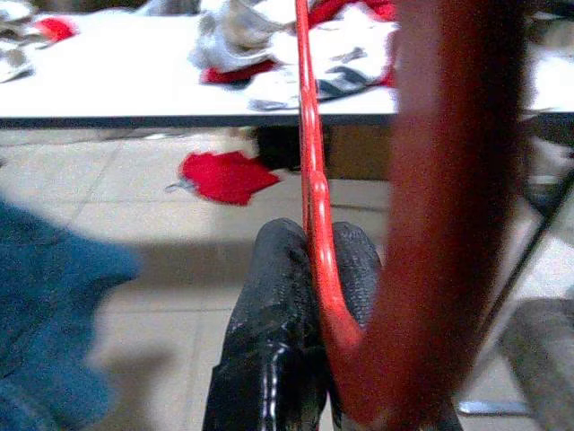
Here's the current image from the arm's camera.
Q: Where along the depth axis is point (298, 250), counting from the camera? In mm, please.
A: 76 mm.
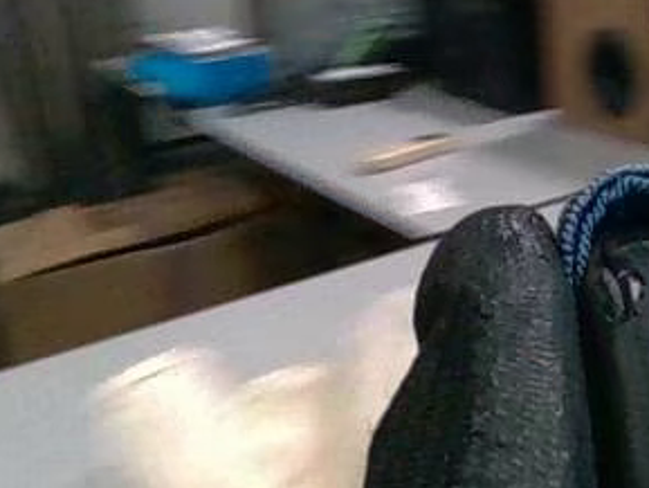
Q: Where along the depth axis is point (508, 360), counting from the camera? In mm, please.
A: 66 mm.
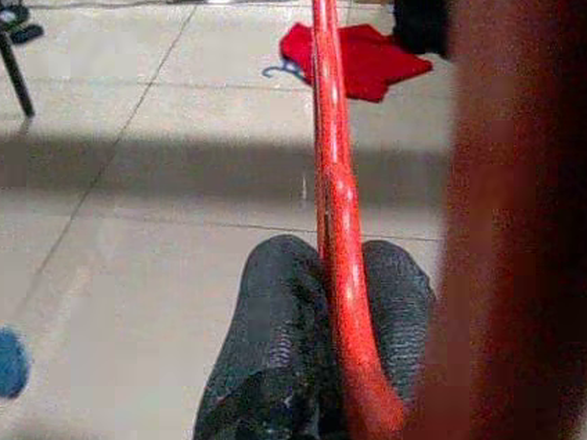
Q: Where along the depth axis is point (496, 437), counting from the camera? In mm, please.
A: 54 mm.
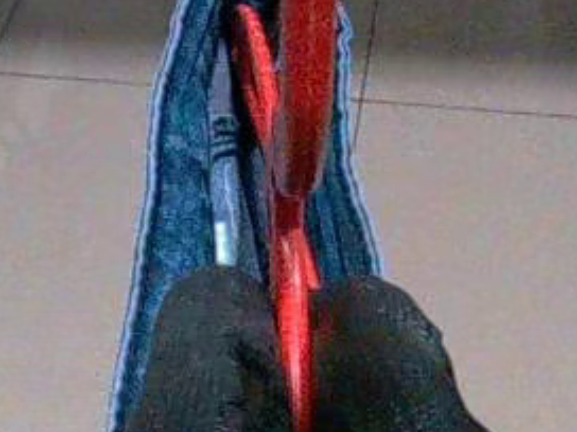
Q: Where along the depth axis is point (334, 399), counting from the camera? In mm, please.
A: 71 mm.
